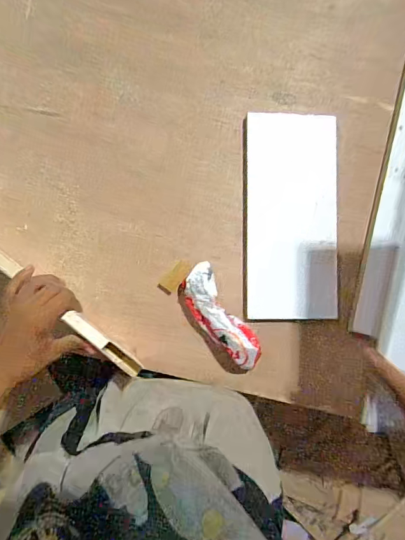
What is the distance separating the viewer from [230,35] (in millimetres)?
672

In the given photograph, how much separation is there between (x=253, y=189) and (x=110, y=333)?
350mm

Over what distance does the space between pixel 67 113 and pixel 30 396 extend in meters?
0.473

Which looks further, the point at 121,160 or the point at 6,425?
the point at 121,160

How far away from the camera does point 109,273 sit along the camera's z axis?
0.649 metres

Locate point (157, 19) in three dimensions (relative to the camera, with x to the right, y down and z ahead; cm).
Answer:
(-8.0, -44.9, 67.1)

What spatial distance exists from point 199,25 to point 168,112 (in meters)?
0.163

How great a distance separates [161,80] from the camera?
2.199ft

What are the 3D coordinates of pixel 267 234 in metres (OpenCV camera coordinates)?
(0.115, -0.062, 0.661)

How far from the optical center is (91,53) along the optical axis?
0.658 meters

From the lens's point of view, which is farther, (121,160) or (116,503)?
(121,160)

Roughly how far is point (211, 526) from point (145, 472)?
7.9cm

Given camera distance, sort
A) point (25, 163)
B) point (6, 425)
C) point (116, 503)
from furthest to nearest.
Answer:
point (25, 163)
point (6, 425)
point (116, 503)

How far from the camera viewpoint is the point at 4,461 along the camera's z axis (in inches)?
16.24

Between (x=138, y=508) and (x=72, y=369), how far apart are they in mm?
213

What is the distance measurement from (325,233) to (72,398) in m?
0.478

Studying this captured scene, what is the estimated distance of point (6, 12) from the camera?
0.647 m

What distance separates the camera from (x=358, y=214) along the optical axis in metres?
0.701

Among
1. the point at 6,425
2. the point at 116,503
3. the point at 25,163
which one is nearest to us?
the point at 116,503

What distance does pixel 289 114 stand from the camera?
676mm

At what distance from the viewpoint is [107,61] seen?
65.7 centimetres

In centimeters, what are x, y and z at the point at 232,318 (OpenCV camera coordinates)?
(4.9, 8.1, 62.1)

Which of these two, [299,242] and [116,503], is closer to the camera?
[116,503]
